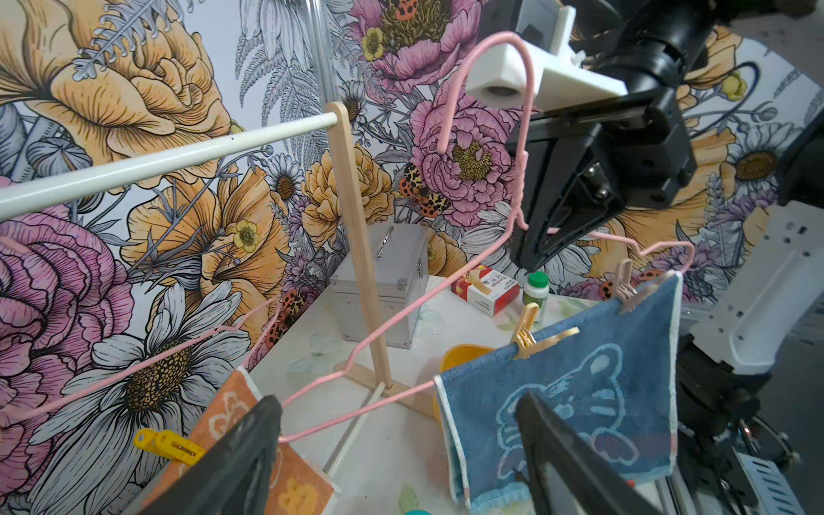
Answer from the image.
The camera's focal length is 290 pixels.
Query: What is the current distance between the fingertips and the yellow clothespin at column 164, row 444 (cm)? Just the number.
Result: 24.9
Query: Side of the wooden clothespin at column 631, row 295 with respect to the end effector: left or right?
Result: right
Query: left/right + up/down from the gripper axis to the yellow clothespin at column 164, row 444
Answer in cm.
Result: 18.8 left / 14.4 down
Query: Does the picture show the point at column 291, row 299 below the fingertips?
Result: no
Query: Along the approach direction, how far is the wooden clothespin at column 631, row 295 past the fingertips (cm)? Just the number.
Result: 15.5
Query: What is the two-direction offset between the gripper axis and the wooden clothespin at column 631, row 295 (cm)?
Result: 20.8 right / 6.7 down
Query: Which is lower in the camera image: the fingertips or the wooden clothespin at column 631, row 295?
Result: the fingertips
